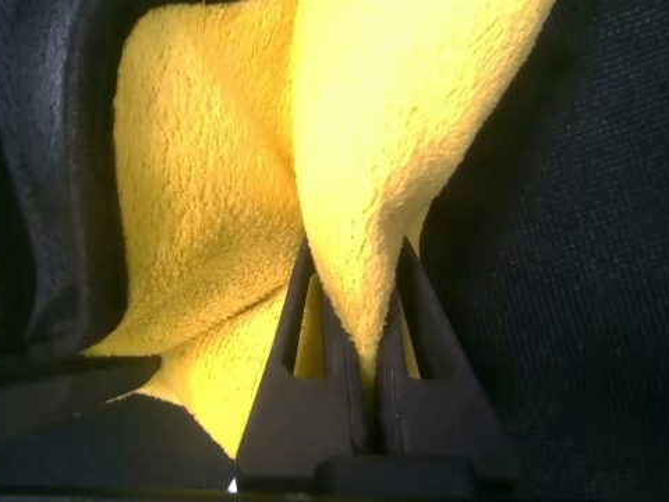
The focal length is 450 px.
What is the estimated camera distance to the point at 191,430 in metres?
0.151

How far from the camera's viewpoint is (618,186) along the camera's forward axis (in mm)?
123

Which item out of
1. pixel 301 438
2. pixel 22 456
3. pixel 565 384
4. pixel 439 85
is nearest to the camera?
pixel 301 438

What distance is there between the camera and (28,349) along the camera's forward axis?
0.113 meters

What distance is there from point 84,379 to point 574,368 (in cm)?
13.4

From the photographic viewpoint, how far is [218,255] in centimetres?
12.7

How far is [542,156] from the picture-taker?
12.7cm

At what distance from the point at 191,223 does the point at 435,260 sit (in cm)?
7.0

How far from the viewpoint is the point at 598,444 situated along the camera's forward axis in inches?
4.90

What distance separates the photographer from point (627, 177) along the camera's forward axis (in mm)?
122

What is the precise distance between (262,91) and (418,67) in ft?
0.157

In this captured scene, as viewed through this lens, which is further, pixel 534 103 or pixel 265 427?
pixel 534 103

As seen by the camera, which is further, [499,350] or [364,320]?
[499,350]

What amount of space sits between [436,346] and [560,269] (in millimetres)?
55

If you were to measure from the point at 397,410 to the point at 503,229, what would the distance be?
0.070m

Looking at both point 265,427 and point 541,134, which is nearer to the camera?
point 265,427

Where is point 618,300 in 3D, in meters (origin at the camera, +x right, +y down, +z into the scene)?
(0.076, 0.013, 0.123)

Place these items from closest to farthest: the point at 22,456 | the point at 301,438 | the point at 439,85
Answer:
the point at 301,438
the point at 439,85
the point at 22,456

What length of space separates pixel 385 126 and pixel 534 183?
54mm

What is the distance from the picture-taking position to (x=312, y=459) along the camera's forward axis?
0.244 feet

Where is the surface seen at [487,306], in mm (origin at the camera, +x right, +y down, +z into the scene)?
(43, 16, 130)

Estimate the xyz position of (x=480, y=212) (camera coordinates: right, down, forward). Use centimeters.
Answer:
(4.1, -1.1, 13.0)

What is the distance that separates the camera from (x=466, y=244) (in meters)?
0.131
